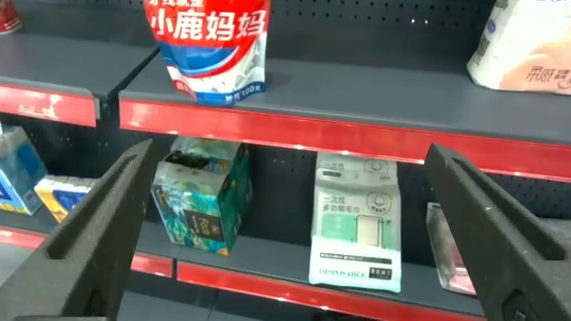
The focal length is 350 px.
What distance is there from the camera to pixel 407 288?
0.692 meters

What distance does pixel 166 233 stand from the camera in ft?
2.712

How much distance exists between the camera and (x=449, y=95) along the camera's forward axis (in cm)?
46.4

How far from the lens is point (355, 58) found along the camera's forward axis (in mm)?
552

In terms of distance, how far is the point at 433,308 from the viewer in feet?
2.166

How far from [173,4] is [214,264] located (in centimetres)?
54.7

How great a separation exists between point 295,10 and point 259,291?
1.881 feet

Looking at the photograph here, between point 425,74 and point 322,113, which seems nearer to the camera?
point 322,113

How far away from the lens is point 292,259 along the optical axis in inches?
30.04

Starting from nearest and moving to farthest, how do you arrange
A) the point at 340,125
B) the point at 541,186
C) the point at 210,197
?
the point at 340,125 < the point at 210,197 < the point at 541,186

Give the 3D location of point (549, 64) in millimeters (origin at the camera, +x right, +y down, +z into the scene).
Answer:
(321, -117, 444)

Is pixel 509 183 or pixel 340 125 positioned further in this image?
pixel 509 183

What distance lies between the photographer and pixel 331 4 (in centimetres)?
64.5

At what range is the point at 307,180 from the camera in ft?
2.953

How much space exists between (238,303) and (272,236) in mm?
435

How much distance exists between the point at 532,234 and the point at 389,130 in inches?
13.34

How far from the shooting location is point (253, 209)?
2.807 ft

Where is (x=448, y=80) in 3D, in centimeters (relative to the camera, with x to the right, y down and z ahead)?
(22.5, -11.1, 49.8)

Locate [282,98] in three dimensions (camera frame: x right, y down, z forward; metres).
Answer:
(-0.005, -0.080, 0.458)

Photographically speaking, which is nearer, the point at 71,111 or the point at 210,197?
the point at 71,111

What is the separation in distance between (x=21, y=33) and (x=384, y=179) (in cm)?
77.2

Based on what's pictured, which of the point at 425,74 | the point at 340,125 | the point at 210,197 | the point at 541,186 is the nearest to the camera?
the point at 340,125

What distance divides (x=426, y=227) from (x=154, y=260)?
627 millimetres
